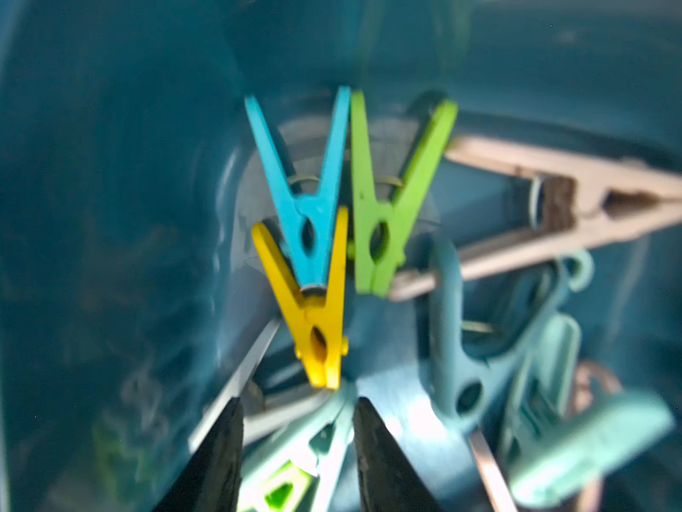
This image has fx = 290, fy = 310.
Horizontal direction the green clothespin at <393, 216> must be moved in the image to align with the gripper: left.
Measured against the green clothespin at <393, 216>, the teal clothespin at <555, 452> falls to the right in the image.
Sliding the teal clothespin at <555, 452> over to the green clothespin at <393, 216> would move it in the image in this vertical direction: up.
